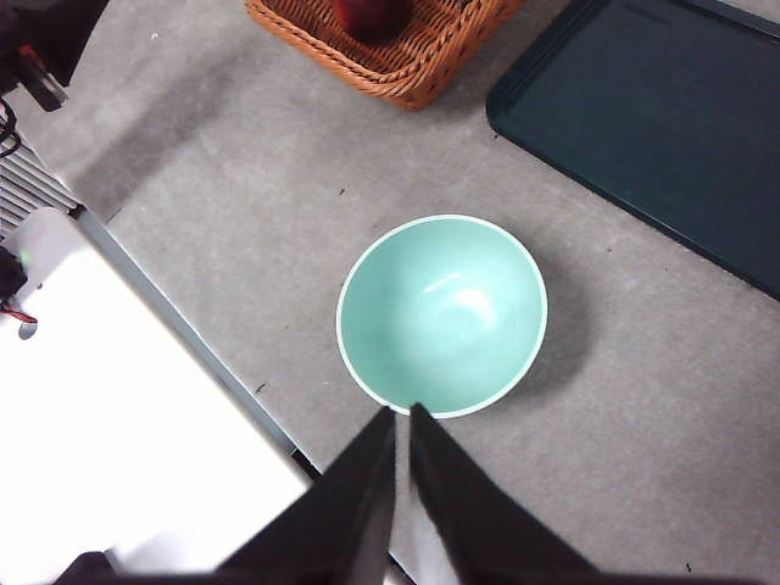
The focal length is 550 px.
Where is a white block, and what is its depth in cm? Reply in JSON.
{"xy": [109, 413], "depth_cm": 40.6}
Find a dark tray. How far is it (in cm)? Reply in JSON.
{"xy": [658, 121], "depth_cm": 36.5}
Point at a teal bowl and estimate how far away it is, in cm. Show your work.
Position in the image: (443, 313)
Endpoints: (339, 299), (545, 330)
Span in the image = sqrt((545 - 339)^2 + (330 - 299)^2) = 208 px
True span ≈ 12.4 cm
Depth = focal length * true span / span in the image = 550 * 12.4 / 208 = 32.8 cm
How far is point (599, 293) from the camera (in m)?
0.340
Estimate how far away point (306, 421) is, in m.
0.363
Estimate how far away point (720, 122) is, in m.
0.353
